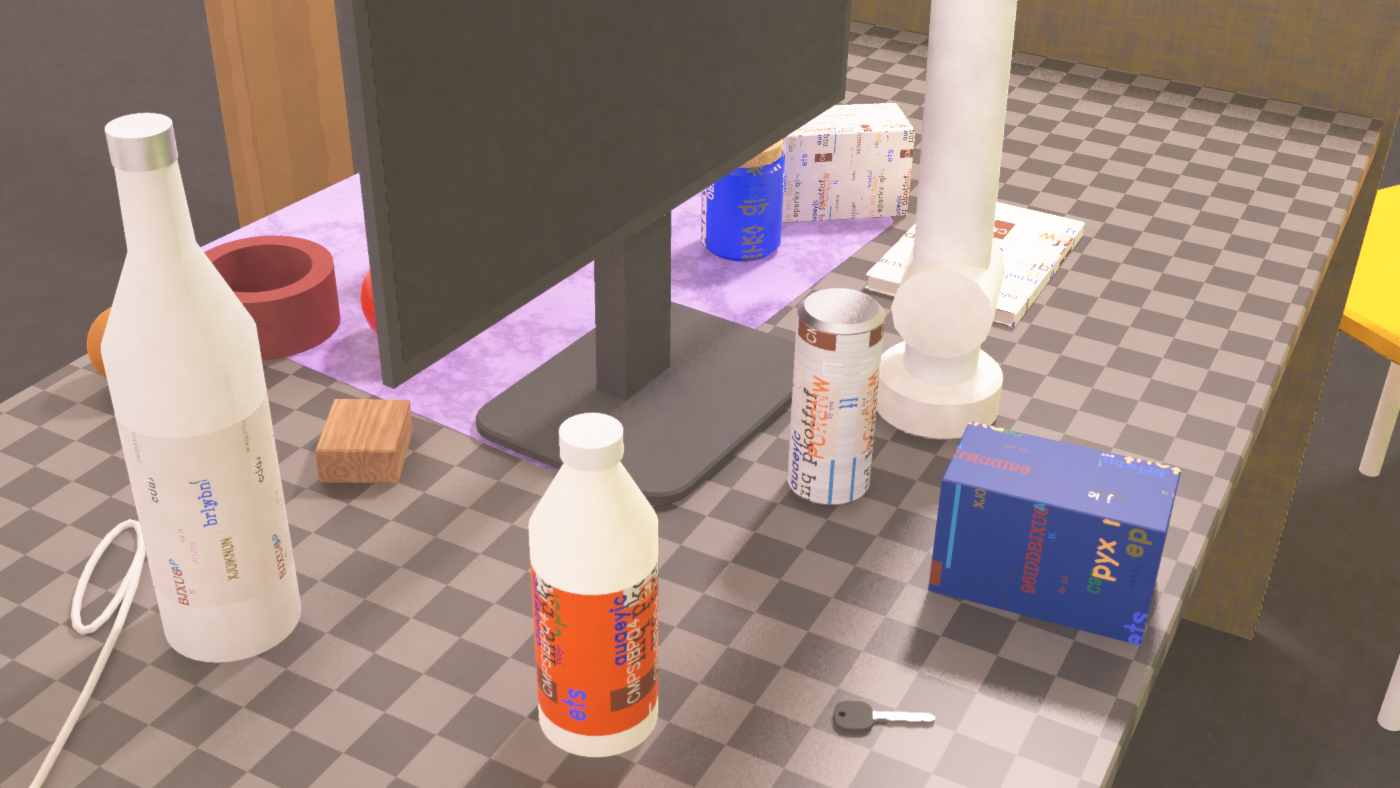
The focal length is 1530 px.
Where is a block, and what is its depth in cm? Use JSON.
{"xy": [364, 441], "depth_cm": 98.3}
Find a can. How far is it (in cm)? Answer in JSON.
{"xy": [834, 395], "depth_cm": 92.6}
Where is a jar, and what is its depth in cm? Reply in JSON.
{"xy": [745, 209], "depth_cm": 122.5}
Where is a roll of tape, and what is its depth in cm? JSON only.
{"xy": [287, 308], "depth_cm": 110.0}
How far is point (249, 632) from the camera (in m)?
0.841
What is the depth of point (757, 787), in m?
0.775
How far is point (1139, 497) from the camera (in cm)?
85.1
